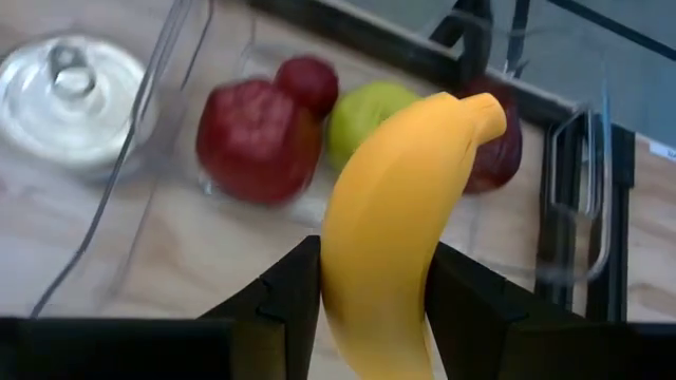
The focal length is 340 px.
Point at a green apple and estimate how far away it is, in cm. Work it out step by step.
Position in the image: (364, 107)
Edges: (328, 145), (395, 83)
Apparent size = √((395 − 328)² + (145 − 83)²) = 91 px
True size ≈ 6.1 cm
Distance = focal length × true size ÷ apparent size = 340 × 6.1 ÷ 91 = 22.8 cm
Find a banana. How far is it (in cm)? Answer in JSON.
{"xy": [402, 179], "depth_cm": 8.0}
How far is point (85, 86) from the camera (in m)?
0.204
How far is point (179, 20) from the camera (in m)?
0.274
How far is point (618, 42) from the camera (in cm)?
171.8
